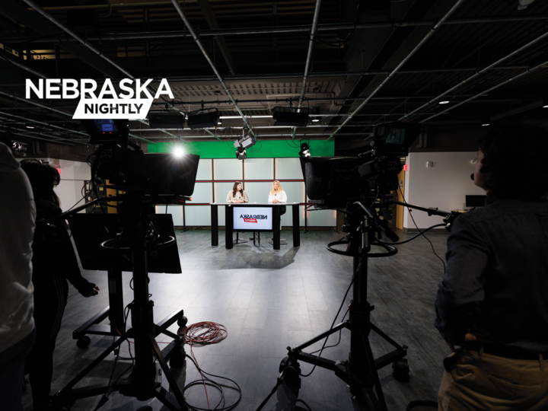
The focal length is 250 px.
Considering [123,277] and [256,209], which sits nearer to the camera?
[123,277]

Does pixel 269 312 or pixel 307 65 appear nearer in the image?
pixel 269 312

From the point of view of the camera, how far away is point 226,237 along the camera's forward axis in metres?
5.58

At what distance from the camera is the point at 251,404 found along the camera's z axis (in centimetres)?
154

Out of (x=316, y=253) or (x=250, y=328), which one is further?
(x=316, y=253)

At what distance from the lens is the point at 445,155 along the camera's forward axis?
7.14 meters

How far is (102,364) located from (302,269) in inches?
112

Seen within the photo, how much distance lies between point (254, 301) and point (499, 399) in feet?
8.07

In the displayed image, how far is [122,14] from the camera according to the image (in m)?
3.92

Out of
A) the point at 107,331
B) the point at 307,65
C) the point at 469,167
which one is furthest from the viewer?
the point at 469,167

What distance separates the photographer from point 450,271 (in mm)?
714

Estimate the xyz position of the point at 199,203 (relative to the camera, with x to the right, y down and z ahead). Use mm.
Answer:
(-2497, -64, 8453)

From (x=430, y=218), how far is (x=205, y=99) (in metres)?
7.00

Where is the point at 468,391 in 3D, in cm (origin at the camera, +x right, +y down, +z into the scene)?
(60, 57, 77)

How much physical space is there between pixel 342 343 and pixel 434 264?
3164mm

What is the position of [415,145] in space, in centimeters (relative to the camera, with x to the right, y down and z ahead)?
(406, -172, 722)

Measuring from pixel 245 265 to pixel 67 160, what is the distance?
902cm

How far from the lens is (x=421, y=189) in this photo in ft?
23.7

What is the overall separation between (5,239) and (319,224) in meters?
7.85

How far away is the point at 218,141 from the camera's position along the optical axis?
870 centimetres

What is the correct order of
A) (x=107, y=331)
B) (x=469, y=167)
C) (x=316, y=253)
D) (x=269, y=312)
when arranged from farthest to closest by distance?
(x=469, y=167) > (x=316, y=253) > (x=269, y=312) > (x=107, y=331)

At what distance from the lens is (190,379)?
173 centimetres

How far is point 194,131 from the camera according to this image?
8406mm
